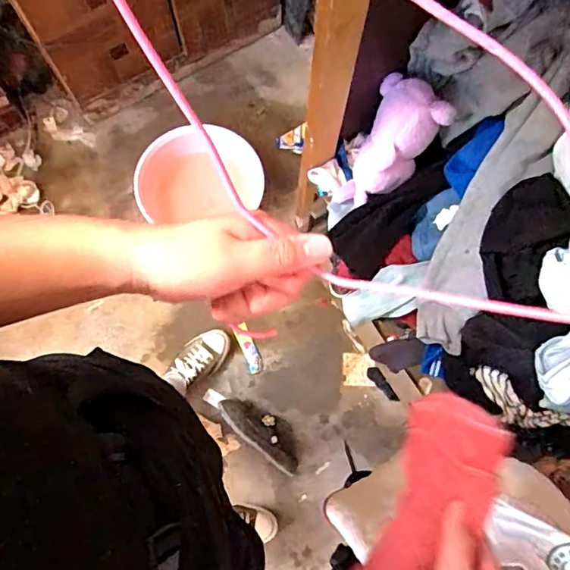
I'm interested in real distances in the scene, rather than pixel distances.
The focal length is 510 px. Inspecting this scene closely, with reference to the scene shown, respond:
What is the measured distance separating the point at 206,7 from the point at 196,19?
4.7 centimetres

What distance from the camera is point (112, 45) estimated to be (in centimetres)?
147.3

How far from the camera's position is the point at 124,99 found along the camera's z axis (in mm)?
1632

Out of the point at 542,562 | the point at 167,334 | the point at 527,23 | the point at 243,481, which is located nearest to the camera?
the point at 542,562

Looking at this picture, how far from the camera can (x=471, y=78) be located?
2.876 ft

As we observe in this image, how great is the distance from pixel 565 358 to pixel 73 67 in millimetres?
1479

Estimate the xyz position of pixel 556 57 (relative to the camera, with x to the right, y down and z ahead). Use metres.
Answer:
(0.430, -0.360, 0.800)

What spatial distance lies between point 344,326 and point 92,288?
1.165 meters

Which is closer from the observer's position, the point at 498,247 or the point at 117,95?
the point at 498,247

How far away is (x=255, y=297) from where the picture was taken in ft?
1.164

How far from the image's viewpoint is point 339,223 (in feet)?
3.396

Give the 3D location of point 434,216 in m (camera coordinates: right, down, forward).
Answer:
(0.288, -0.132, 0.972)

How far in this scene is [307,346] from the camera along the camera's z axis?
4.821 ft

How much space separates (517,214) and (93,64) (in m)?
1.288

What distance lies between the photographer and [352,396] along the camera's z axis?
141.6 centimetres

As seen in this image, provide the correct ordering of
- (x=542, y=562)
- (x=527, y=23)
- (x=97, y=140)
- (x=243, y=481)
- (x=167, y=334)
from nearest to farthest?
(x=542, y=562), (x=527, y=23), (x=243, y=481), (x=167, y=334), (x=97, y=140)

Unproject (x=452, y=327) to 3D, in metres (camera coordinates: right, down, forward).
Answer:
(0.300, 0.077, 0.910)

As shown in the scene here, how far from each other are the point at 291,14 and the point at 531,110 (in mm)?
1096

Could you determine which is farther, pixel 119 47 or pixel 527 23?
pixel 119 47

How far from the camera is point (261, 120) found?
172.4cm

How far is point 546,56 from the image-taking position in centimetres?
79.7

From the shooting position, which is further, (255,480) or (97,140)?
(97,140)

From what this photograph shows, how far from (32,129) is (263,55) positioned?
0.781 m
